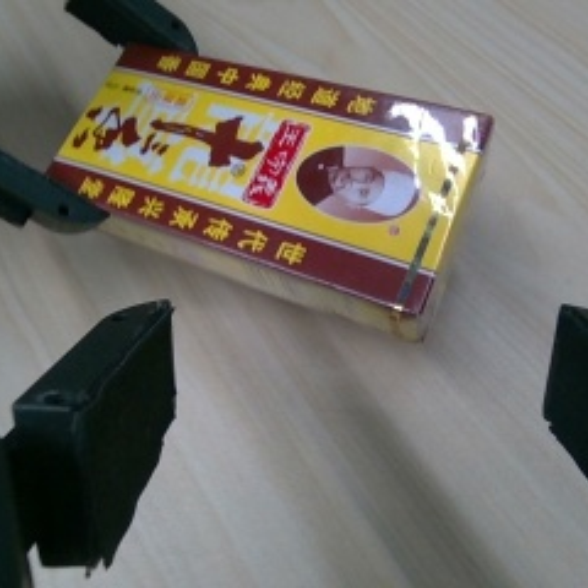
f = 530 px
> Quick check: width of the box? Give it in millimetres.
61 millimetres
